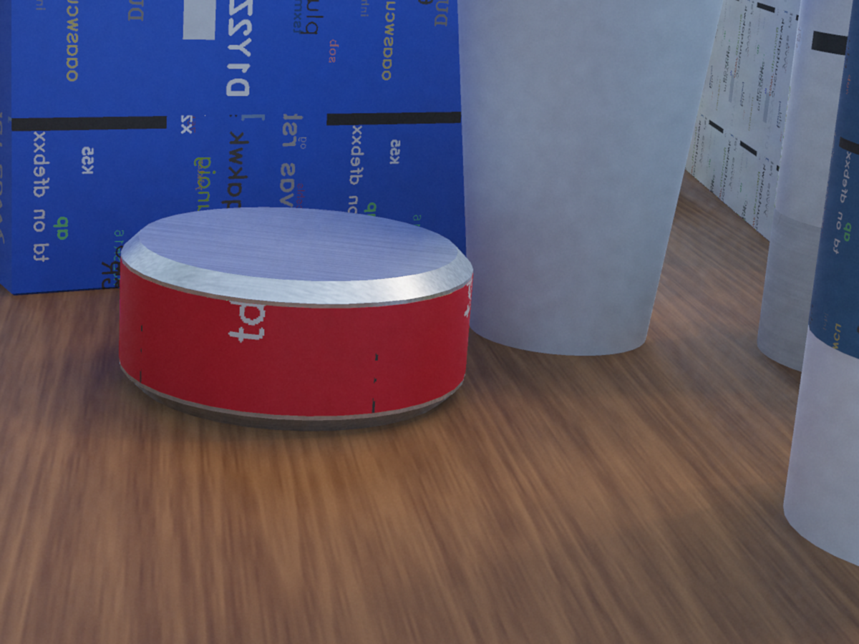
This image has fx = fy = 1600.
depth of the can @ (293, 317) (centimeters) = 34.9
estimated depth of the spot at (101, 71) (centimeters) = 44.6
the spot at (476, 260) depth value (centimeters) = 44.0
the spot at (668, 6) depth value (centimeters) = 40.2
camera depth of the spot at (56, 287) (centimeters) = 45.7
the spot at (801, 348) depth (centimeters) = 43.2
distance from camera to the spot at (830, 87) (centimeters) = 41.5
